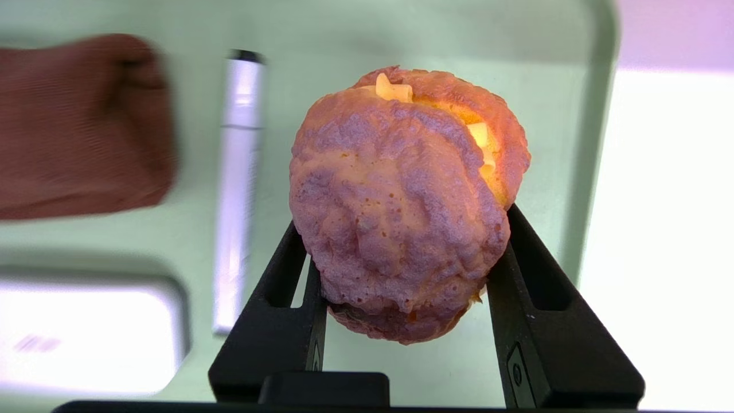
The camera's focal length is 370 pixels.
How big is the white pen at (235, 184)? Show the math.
True size ~ 15.3 cm
Opposite edges: (223, 333), (247, 51)
Size in pixels = sqrt((247 - 223)**2 + (333 - 51)**2) = 283 px
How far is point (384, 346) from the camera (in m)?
0.22
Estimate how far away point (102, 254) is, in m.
0.22
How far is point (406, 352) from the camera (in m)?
0.22
